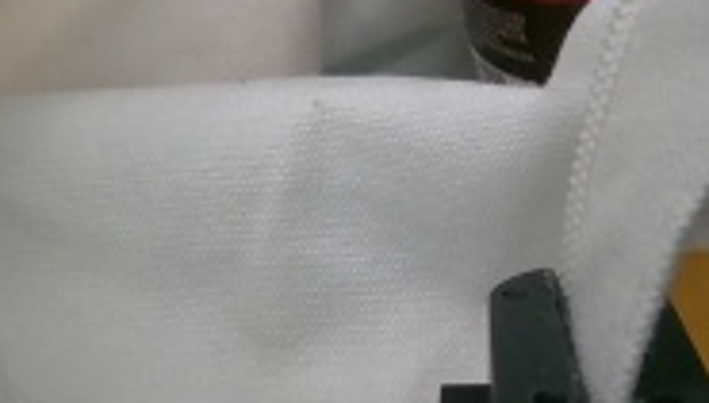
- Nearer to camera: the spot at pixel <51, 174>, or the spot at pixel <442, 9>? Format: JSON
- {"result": "spot at pixel <51, 174>"}
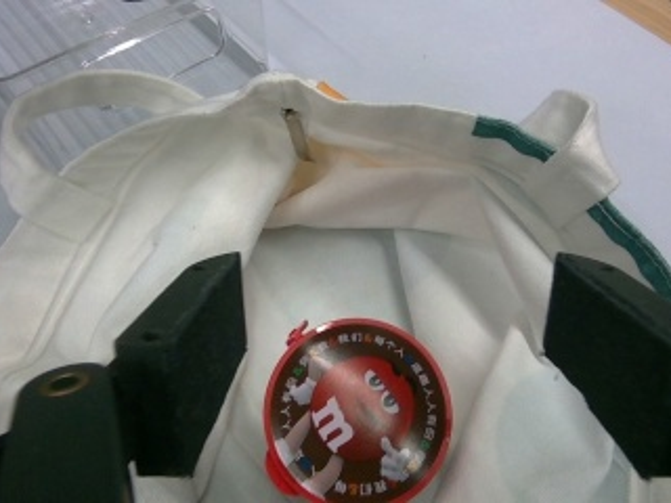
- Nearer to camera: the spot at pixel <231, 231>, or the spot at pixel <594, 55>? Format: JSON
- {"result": "spot at pixel <231, 231>"}
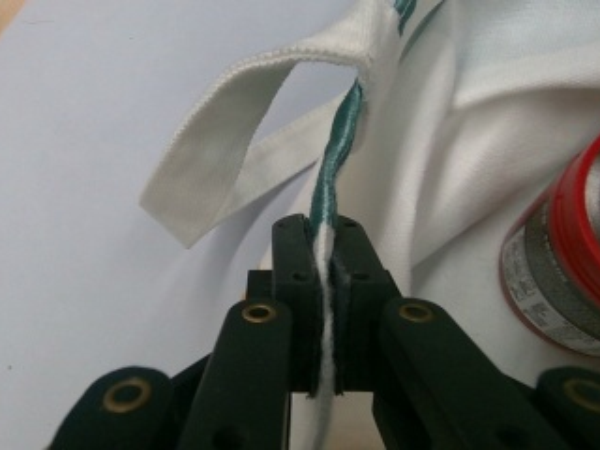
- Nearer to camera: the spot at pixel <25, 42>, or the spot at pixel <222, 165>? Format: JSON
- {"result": "spot at pixel <222, 165>"}
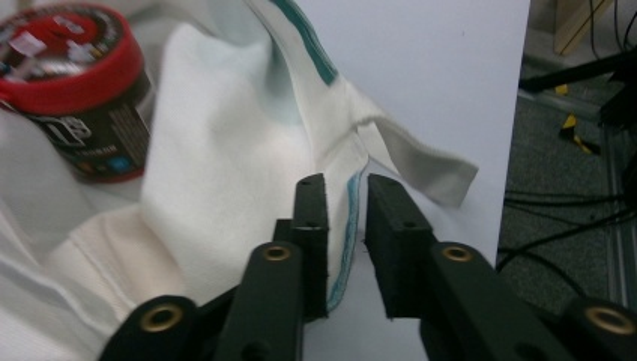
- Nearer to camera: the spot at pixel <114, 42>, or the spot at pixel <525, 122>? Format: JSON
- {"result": "spot at pixel <114, 42>"}
